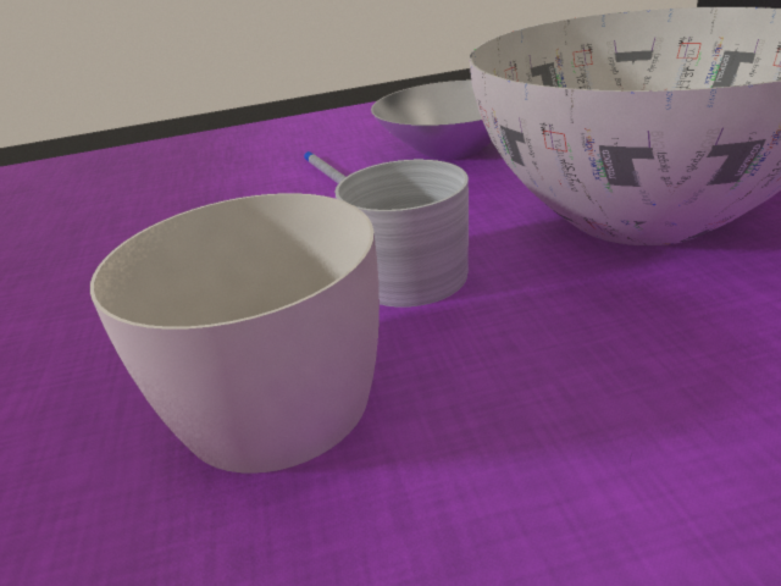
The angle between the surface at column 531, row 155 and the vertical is 21°.
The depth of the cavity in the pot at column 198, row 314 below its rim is 8 centimetres.
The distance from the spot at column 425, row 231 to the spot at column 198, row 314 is 13 centimetres.
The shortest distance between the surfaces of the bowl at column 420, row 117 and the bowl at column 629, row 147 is 4 centimetres.
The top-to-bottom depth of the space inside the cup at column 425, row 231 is 6 centimetres.
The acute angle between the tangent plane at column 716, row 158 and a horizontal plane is 70°.
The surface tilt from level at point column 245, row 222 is 88°.
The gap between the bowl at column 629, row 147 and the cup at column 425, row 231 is 3 centimetres.
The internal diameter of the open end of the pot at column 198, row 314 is 11 centimetres.
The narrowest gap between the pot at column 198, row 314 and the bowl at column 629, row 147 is 12 centimetres.
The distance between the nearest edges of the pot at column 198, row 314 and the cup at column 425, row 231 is 3 centimetres.
